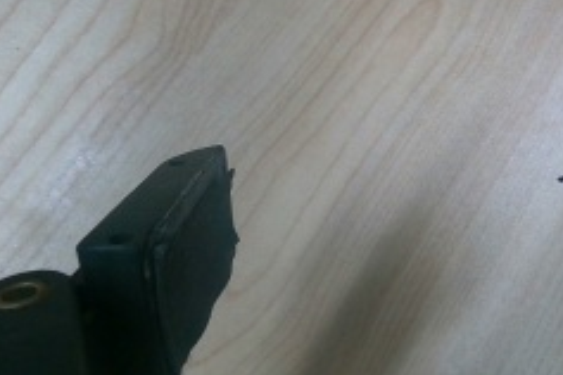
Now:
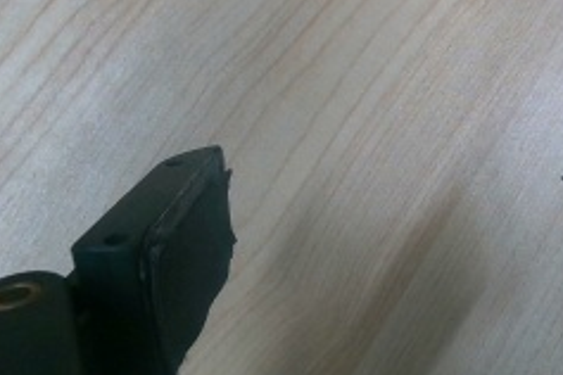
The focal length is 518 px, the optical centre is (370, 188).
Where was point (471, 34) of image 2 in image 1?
[460, 101]
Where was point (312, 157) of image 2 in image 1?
[320, 216]
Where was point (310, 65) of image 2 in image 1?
[316, 132]
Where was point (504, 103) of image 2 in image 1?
[491, 162]
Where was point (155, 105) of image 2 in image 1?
hidden
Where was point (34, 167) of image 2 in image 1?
[69, 231]
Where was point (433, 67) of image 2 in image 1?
[427, 132]
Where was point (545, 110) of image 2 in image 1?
[527, 167]
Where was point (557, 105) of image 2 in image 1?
[538, 163]
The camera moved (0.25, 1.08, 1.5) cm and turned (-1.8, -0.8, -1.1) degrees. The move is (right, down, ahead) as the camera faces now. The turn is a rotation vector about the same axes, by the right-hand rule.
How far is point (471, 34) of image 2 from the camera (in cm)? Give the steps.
In image 1: (460, 101)
Lens distortion: small
Corrected for the turn = (460, 101) rotated by (1.8, 0.8, 1.1) degrees = (470, 86)
Disparity in y = 86 − 34 = 52 px
Pixels from centre = 86 − 188 = -102 px
Depth = (focal length × move down − pixels from centre × move ahead) / disparity = (518 × 1.08 − (-102) × 1.5) / 52 = (559.44 − (-153)) / 52 = 712.44 / 52 = 13.7 cm
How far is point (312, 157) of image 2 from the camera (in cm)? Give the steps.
In image 1: (320, 216)
Lens distortion: small
Corrected for the turn = (320, 216) rotated by (1.8, 0.8, 1.1) degrees = (327, 199)
Disparity in y = 199 − 157 = 42 px
Pixels from centre = 199 − 188 = 11 px
Depth = (focal length × move down − pixels from centre × move ahead) / disparity = (518 × 1.08 − 11 × 1.5) / 42 = (559.44 − 16.5) / 42 = 542.94 / 42 = 12.9 cm
